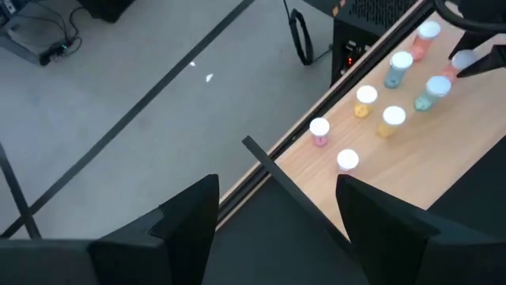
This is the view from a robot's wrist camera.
Would a gripper entering from the left border of the photo reach the pink bottle at 429,28 sooner than one entering from the right border?
(a) no
(b) yes
Answer: (a) no
Quick one, camera's view: which side of the pink bottle at 429,28 is farther from the gripper, left or right?
(a) right
(b) left
Answer: (a) right
